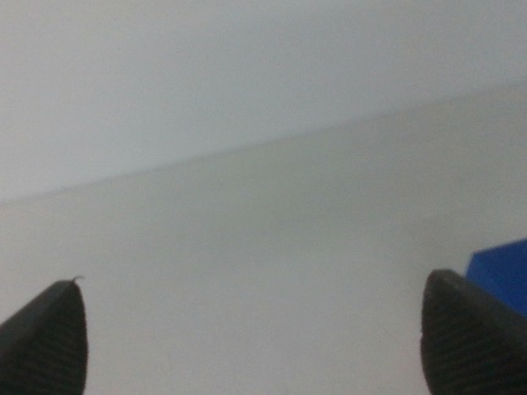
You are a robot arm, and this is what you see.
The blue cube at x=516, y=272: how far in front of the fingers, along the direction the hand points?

Estimated 22.8 centimeters.

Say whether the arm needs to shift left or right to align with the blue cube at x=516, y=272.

That's right.

